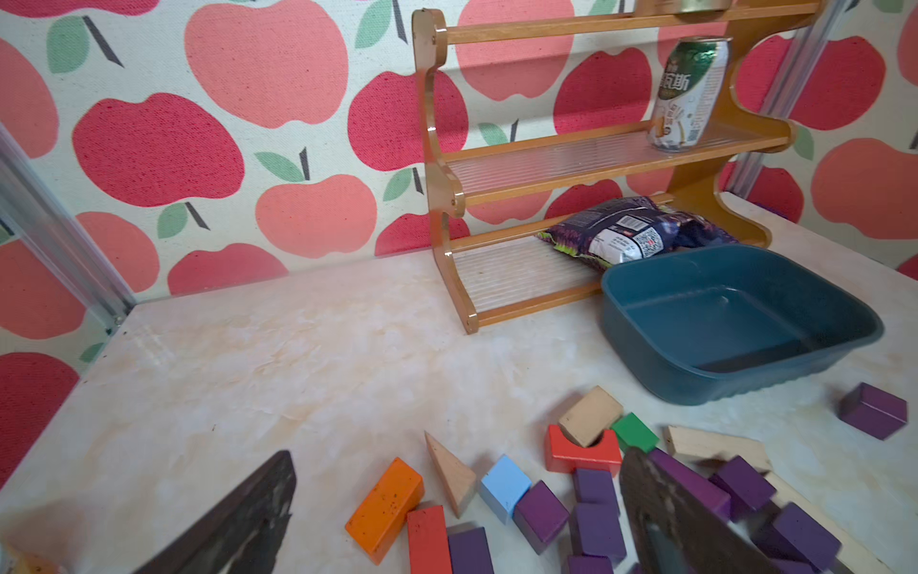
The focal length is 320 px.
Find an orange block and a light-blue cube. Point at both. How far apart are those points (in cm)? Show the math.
Orange block: at (385, 510), depth ≈ 24.6 cm
Light-blue cube: at (506, 487), depth ≈ 25.3 cm
Difference across the image ≈ 9.4 cm
Depth difference = 25.3 - 24.6 = 0.7 cm
Total distance = √(difference across the image² + depth difference²) = √(9.4² + 0.7²) = 9.4 cm
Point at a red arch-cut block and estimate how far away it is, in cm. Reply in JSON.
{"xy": [558, 451], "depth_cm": 27.3}
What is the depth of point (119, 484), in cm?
29.6
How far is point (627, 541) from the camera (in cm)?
24.8
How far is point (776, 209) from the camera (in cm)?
64.2
